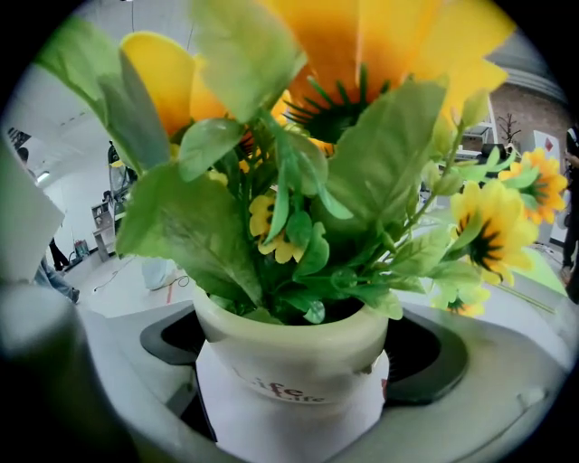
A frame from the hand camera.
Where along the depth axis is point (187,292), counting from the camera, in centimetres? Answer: 80 cm.
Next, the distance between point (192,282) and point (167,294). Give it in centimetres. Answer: 22 cm.
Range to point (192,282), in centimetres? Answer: 91 cm.
